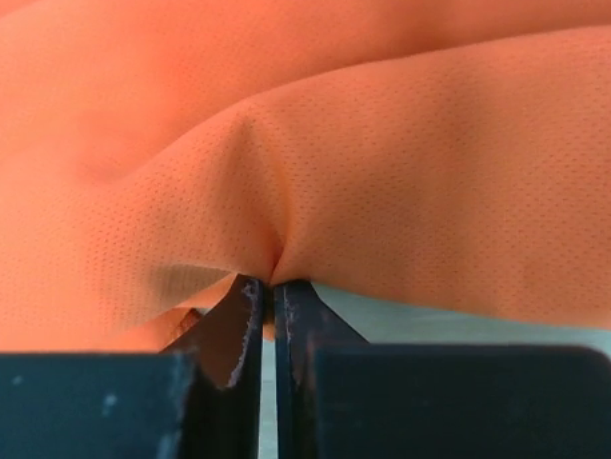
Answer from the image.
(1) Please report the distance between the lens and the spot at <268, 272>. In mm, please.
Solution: 122
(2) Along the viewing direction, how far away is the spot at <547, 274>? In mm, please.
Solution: 111
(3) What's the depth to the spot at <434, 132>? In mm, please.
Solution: 106
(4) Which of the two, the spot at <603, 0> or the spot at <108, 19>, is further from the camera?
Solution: spot at <108, 19>
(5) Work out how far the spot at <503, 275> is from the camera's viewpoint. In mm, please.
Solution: 114
